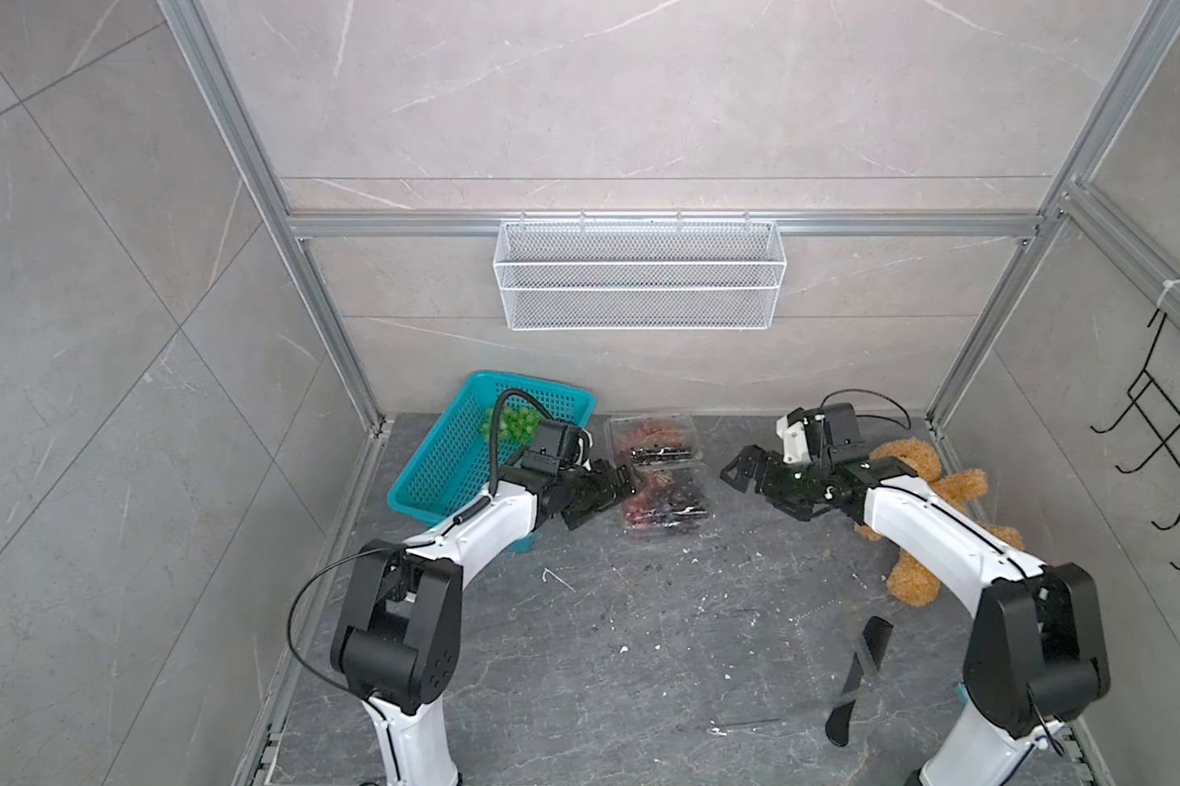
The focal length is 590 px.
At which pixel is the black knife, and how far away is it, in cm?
(876, 633), 94.7 cm
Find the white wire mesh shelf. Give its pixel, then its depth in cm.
(542, 284), 95.5 cm
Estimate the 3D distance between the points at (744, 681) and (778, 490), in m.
0.300
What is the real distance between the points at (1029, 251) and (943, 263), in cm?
12.2
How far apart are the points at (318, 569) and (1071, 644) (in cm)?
109.0
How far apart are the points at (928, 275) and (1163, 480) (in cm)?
46.8
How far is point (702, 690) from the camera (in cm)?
87.7
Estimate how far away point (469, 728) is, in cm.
84.5
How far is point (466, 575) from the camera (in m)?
0.524
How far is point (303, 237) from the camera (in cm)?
94.5
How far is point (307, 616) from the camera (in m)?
1.006
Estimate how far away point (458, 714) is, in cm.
85.3
